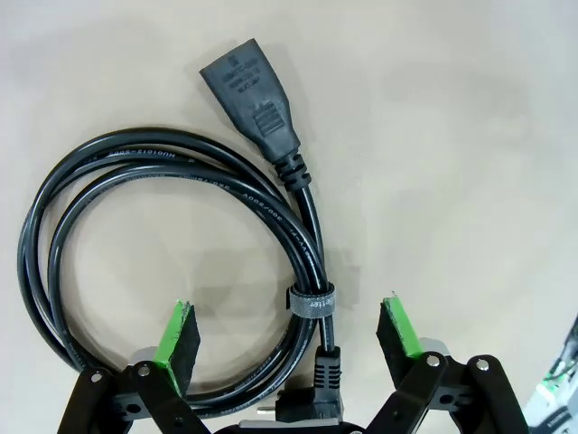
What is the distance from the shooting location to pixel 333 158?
0.446 feet

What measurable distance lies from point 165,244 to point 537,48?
0.230m

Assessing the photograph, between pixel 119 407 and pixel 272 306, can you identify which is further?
pixel 272 306

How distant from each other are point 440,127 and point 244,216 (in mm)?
100

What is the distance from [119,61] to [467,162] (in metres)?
0.166

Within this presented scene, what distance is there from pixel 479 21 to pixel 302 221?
0.449 ft

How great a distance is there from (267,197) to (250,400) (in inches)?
4.27

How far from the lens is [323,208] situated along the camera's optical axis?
0.467ft

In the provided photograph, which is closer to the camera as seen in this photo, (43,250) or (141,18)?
(141,18)

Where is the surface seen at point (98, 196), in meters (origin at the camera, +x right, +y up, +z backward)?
(-0.081, 0.011, -0.124)

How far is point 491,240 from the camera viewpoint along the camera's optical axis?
0.166 meters

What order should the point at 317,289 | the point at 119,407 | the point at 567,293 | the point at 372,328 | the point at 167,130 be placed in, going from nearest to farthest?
the point at 119,407 < the point at 167,130 < the point at 317,289 < the point at 372,328 < the point at 567,293

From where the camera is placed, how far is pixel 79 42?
10.2 cm

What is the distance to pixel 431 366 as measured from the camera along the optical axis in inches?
3.60

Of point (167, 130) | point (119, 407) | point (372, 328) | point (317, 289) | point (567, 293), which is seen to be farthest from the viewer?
point (567, 293)

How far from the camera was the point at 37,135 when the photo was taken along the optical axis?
110 millimetres

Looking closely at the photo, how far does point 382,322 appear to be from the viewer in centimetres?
13.3

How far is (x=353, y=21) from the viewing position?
0.387 feet

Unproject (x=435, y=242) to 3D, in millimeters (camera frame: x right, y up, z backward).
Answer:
(76, -11, -158)

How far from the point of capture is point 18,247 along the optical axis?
0.119 metres

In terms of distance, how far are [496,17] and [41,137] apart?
0.230m

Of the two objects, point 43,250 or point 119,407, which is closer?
point 119,407

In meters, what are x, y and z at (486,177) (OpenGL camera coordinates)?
(0.106, 0.024, -0.152)
